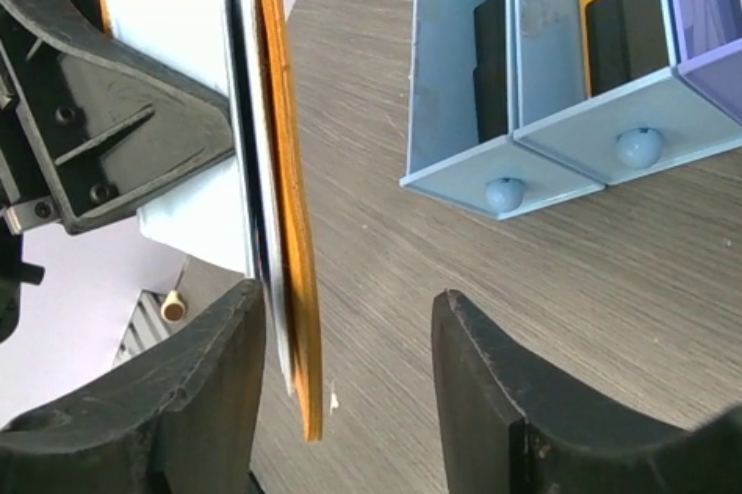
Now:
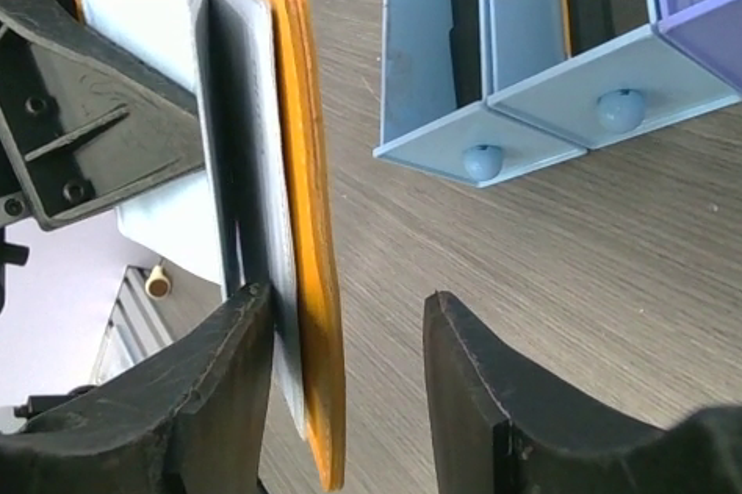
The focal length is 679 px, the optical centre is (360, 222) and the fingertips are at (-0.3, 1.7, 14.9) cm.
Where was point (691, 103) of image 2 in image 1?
[706, 143]
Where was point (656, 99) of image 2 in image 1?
[673, 138]
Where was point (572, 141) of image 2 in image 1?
[591, 177]
